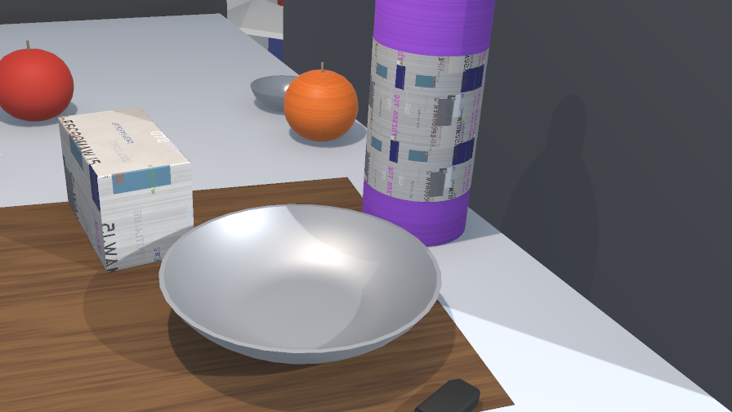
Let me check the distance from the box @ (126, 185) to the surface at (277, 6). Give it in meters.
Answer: Approximately 1.193 m
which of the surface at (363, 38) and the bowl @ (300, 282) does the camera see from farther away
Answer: The surface at (363, 38)
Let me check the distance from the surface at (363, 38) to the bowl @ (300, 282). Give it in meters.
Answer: Approximately 0.603 m
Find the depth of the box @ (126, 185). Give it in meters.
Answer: Approximately 0.540 m
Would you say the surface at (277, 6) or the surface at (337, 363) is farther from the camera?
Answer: The surface at (277, 6)
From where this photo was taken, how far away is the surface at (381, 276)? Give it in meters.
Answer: Approximately 0.555 m
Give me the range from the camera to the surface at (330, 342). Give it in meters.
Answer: Approximately 0.497 m
